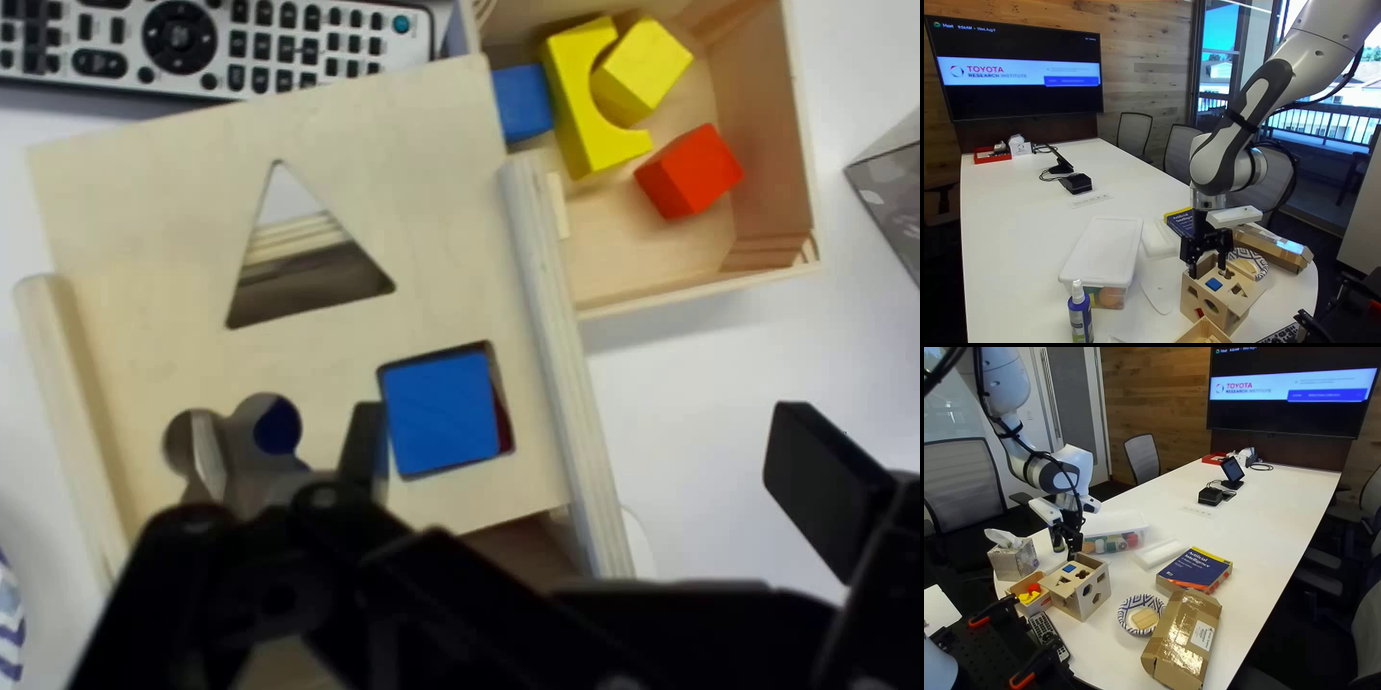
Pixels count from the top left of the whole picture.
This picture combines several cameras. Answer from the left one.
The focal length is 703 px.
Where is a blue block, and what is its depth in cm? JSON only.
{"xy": [442, 411], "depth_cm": 19.7}
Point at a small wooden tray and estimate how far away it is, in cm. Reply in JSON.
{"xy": [769, 115], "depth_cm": 29.6}
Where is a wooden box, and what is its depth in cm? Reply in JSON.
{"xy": [140, 206], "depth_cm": 18.8}
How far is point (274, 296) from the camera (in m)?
0.20
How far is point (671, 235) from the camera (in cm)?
33.4
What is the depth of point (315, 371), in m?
0.19
